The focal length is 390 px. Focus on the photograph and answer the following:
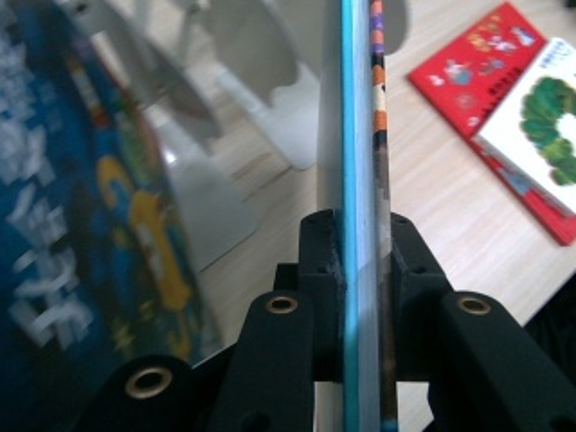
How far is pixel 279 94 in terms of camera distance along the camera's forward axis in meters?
0.40

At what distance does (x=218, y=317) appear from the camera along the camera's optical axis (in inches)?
13.67

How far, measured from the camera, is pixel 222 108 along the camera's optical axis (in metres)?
0.40

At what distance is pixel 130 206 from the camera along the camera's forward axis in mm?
234

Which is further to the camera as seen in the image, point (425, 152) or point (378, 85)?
point (425, 152)

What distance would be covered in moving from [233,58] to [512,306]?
362mm

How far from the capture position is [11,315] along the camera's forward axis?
11.0 cm

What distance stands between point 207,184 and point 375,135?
0.30 metres

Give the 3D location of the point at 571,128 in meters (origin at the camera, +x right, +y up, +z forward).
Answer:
(0.303, 0.094, 0.393)

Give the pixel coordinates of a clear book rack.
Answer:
(270, 99)

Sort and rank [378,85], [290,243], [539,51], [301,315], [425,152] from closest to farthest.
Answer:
[301,315], [378,85], [290,243], [425,152], [539,51]

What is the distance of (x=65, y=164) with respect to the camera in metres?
0.17

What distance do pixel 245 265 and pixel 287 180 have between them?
9.1cm

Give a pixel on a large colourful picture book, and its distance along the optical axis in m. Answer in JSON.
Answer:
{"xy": [377, 108], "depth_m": 0.091}

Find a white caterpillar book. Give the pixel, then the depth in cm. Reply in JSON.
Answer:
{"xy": [558, 116], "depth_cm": 39.5}

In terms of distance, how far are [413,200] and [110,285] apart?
0.30 m

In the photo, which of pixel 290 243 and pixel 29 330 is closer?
pixel 29 330

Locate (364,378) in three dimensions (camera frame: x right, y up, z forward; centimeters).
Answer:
(1.5, -3.1, 7.4)

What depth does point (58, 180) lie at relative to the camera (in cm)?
15.9

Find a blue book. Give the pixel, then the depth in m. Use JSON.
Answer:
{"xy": [45, 197], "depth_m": 0.146}

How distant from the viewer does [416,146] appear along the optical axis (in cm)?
40.2
